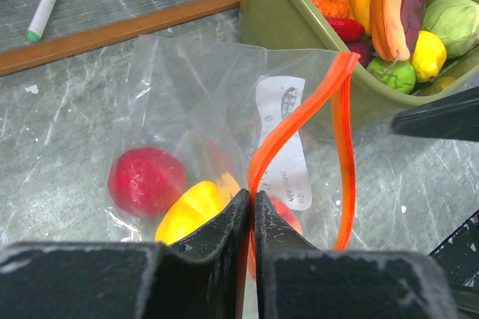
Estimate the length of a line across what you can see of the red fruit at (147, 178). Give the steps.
Real span ≈ 7.4 cm
Edge pixels: (121, 209), (169, 154)
Span in pixels = √((169 − 121)² + (209 − 154)²) = 73 px
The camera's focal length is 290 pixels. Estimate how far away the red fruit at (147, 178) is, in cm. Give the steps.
Distance = focal length × real span / span in pixels = 290 × 7.4 / 73 = 29.4 cm
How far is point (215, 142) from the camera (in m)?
0.364
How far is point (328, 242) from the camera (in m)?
0.374
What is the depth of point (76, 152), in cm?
32.2
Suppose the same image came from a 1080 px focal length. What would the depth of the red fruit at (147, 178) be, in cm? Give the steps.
Distance = focal length × real span / span in pixels = 1080 × 7.4 / 73 = 109.5 cm
